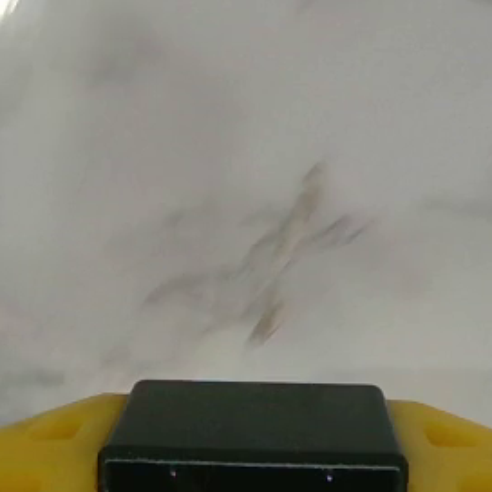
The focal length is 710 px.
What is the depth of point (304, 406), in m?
0.08
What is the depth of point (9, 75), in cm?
13.8
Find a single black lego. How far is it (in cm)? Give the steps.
Position in the image: (254, 480)
Endpoints: (100, 485), (406, 485)
Size in the image = 406 - 100 = 306 px
Physical size ~ 3.0 cm
Distance from the camera = focal length * physical size / size in the image = 710 * 3.0 / 306 = 7.0 cm
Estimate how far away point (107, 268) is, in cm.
13.6
